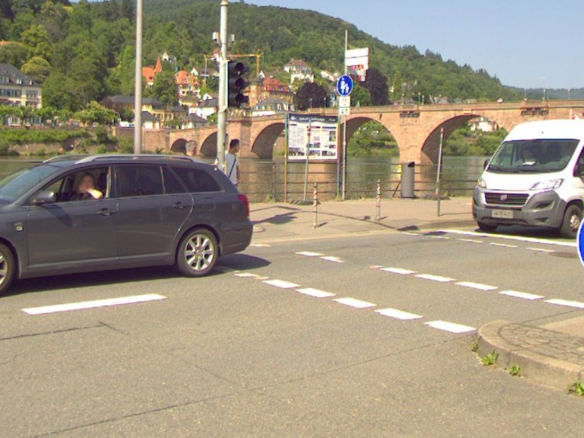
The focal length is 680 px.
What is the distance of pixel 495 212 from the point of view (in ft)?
49.2

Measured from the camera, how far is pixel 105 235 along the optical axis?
7767 mm

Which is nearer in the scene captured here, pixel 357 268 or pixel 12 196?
pixel 12 196

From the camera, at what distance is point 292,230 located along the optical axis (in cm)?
1362

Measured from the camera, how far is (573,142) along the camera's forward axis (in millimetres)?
15035

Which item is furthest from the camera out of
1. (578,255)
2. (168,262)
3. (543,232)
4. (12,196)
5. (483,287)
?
(543,232)

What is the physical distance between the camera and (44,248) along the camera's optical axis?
7.31m

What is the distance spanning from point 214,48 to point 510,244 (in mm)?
6235

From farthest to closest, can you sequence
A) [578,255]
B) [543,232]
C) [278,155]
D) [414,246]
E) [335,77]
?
[335,77] > [278,155] > [543,232] > [414,246] > [578,255]

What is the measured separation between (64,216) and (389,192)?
605 inches

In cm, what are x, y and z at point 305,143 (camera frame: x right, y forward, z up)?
(35, 1942, 206)

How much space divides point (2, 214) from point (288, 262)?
4.04m

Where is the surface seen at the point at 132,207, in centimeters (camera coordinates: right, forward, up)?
(-189, 796, 12)

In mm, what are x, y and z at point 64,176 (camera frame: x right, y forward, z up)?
(-3068, 8886, 532)

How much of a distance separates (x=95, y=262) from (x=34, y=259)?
2.52 ft

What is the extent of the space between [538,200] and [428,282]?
700cm

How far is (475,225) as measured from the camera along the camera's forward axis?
1550cm

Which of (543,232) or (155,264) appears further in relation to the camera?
(543,232)

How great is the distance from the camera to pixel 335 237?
13.0 m

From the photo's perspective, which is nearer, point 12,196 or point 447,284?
point 12,196

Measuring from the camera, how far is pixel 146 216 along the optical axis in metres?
8.11

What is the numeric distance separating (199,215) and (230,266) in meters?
0.85

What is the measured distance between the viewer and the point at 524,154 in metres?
16.6
